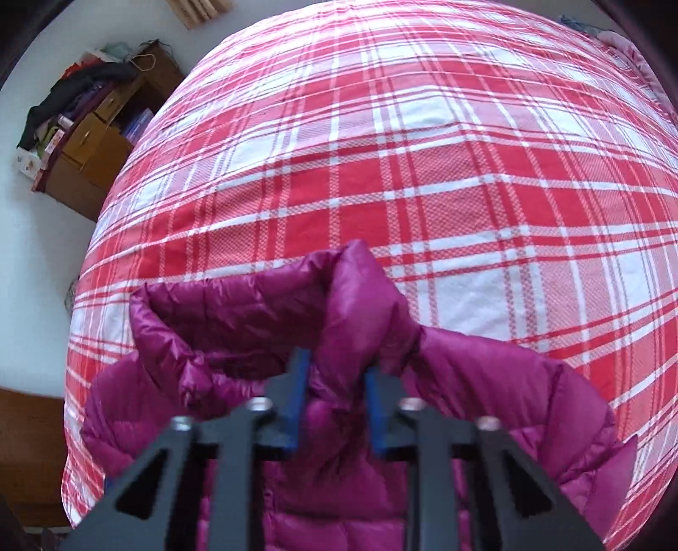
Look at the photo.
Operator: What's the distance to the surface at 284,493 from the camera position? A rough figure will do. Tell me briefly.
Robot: Looks like 102 millimetres.
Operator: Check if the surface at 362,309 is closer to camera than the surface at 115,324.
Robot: Yes
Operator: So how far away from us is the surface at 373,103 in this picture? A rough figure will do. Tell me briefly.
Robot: That's 188 millimetres.
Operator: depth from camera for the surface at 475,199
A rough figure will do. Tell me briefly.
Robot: 139 millimetres, roughly.
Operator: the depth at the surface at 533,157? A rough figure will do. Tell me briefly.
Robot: About 133 millimetres from the camera.
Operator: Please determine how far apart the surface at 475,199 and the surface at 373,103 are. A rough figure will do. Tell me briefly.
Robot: They're about 131 millimetres apart.
